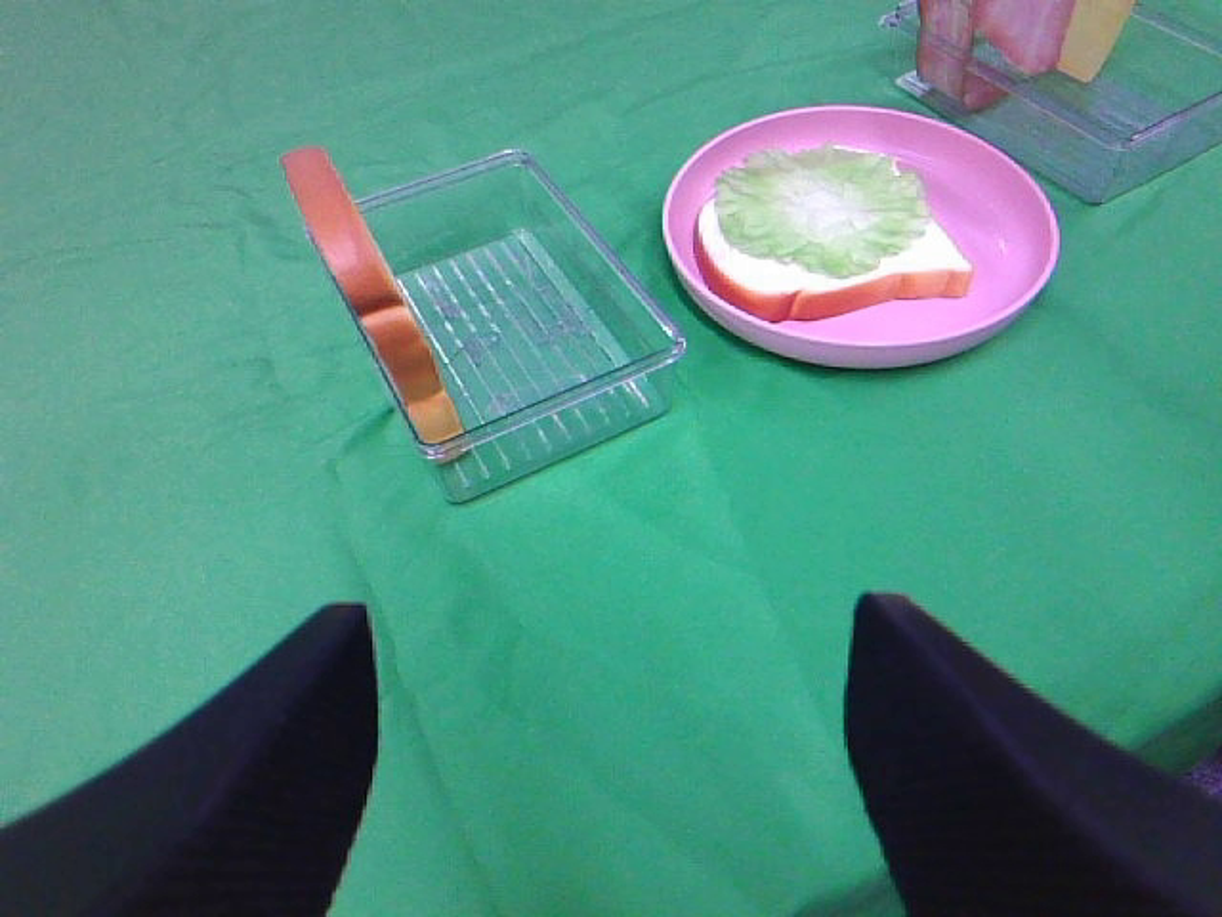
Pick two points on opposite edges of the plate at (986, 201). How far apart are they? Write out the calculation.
Real size ~ 20.7 cm
Opposite edges: (665, 236), (1058, 236)
Size in pixels = 1058 - 665 = 393 px
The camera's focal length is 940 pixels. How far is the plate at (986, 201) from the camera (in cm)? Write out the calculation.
Distance = focal length * real size / size in pixels = 940 * 20.7 / 393 = 49.5 cm
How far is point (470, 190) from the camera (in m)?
0.548
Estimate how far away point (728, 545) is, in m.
0.420
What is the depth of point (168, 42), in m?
0.758
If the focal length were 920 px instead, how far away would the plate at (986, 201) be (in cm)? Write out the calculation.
Distance = focal length * real size / size in pixels = 920 * 20.7 / 393 = 48.5 cm
